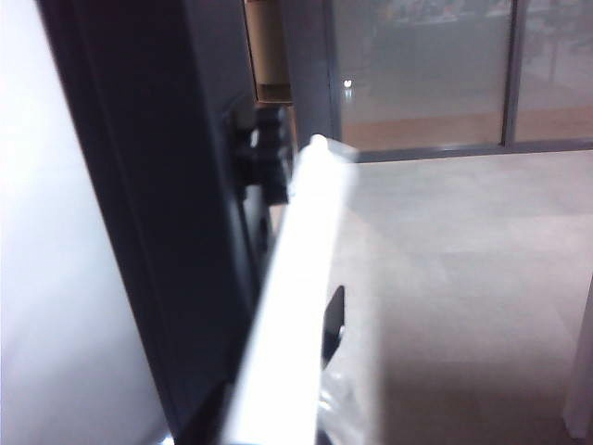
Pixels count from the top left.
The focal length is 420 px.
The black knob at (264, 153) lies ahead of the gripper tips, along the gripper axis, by 0.023 m.
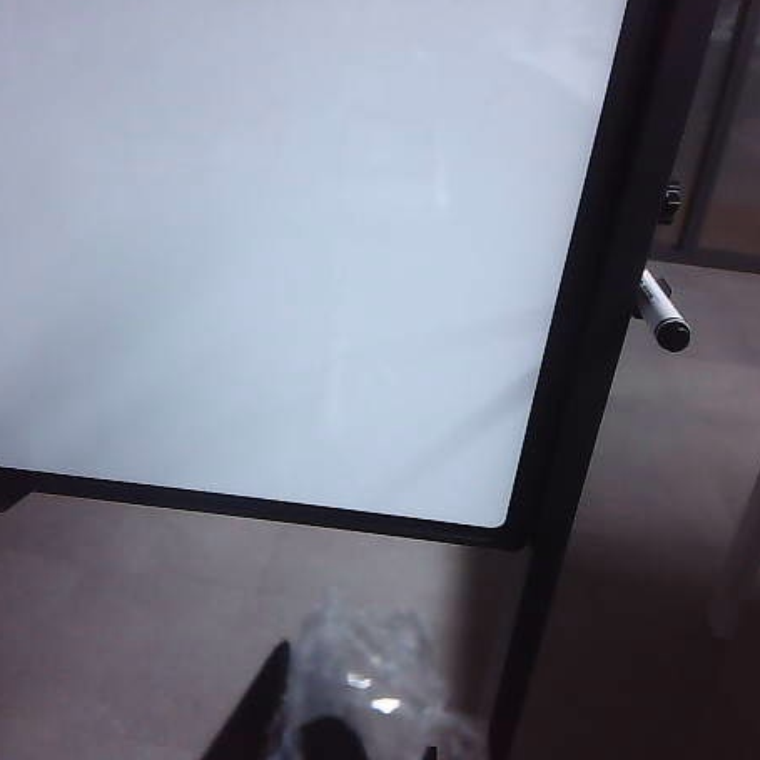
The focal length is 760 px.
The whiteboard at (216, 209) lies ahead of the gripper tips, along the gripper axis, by 0.328 m.
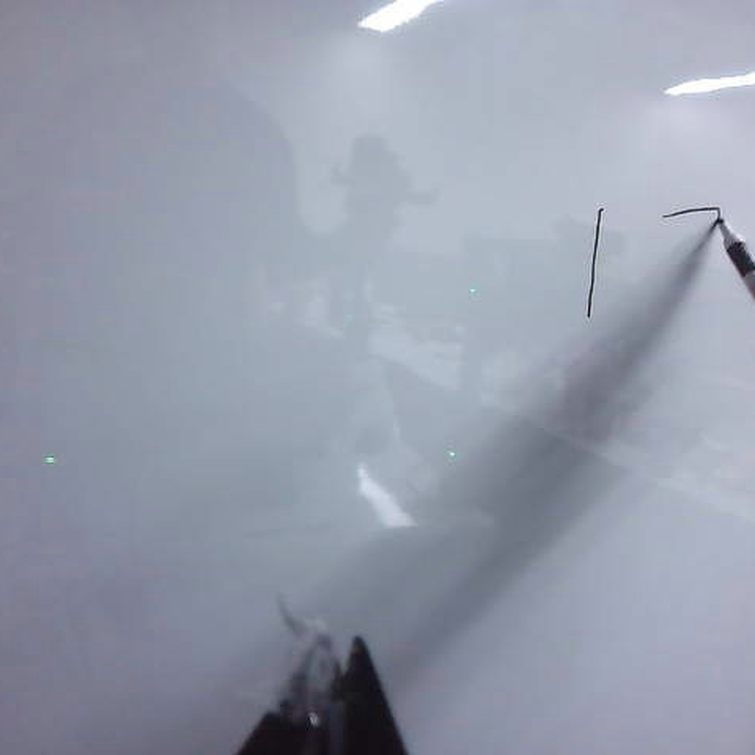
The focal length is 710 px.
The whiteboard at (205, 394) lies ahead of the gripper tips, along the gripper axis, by 0.268 m.
